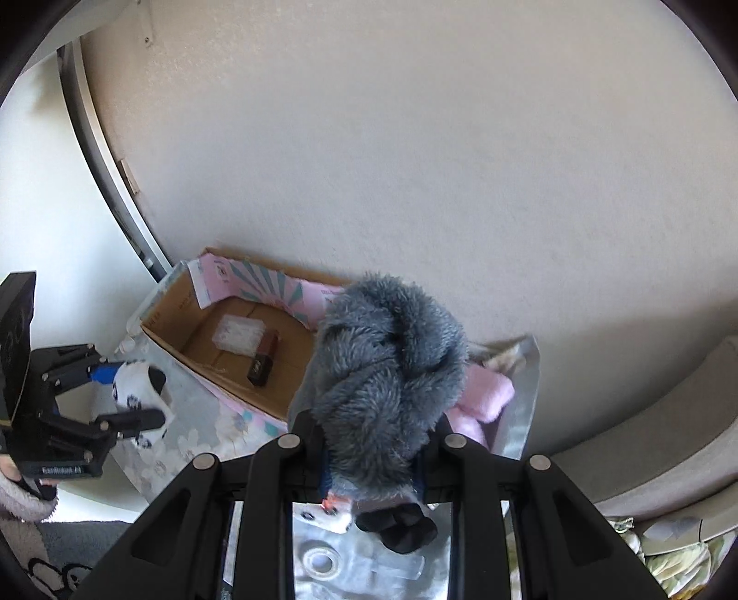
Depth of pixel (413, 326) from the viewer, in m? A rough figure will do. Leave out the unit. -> 0.11
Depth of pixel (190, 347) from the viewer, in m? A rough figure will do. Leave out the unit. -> 0.39
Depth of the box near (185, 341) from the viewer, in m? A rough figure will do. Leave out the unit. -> 0.39
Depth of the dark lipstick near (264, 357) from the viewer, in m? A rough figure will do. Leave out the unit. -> 0.36
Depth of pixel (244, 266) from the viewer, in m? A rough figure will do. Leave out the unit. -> 0.36
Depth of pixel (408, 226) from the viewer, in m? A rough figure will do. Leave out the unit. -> 0.24
